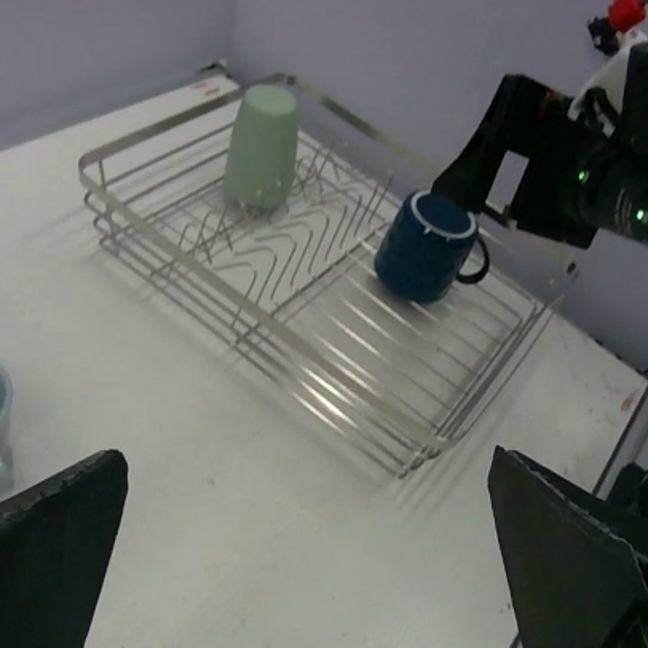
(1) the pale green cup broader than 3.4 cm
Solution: Yep
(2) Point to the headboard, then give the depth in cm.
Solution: Not in this picture
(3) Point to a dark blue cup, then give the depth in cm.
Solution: <425, 246>, 61.5 cm
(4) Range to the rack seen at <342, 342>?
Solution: Approximately 63.8 cm
